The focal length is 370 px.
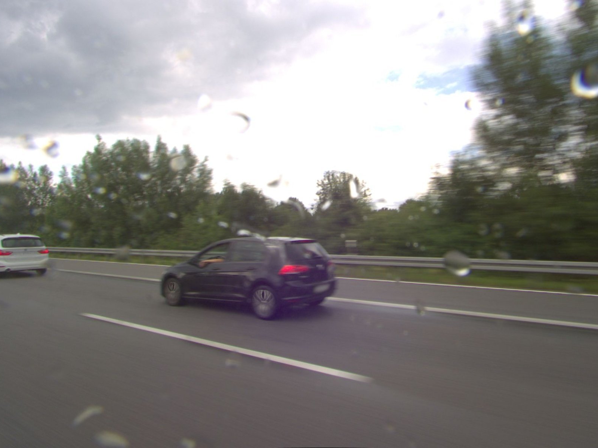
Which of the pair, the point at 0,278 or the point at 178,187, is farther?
the point at 178,187

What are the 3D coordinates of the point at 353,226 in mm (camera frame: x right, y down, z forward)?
(2606, 125, 17330)

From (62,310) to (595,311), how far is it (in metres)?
10.6

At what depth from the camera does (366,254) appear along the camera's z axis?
15.2 metres

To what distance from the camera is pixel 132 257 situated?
984 inches

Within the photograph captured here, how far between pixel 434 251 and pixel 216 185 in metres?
22.5

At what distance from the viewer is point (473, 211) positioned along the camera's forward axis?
15.7m

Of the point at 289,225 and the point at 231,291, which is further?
the point at 289,225

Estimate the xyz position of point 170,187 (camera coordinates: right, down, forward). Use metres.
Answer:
(-9.77, -2.67, 28.87)

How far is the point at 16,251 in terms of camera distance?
13729 millimetres

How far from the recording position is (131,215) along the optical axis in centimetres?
2723

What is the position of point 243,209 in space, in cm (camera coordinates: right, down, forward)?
(-311, -80, 2094)

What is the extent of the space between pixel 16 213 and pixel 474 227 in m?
49.6

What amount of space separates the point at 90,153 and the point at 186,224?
13.7 meters

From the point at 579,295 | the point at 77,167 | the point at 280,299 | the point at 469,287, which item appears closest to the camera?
the point at 280,299

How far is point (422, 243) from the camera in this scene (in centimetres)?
1427

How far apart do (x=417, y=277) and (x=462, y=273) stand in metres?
2.49

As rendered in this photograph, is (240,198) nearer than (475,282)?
No

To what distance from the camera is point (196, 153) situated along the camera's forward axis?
30596mm

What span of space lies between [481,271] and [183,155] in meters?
25.6

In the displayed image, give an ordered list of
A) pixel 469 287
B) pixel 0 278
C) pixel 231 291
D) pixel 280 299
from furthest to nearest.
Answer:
pixel 0 278
pixel 469 287
pixel 231 291
pixel 280 299

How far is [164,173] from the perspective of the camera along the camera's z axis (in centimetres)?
3075

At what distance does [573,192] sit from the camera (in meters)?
10.1
